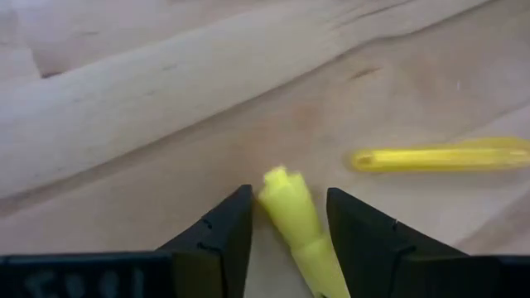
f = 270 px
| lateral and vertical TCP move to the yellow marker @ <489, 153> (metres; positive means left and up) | [-0.09, 0.01] |
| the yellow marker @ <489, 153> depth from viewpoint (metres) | 0.12 |
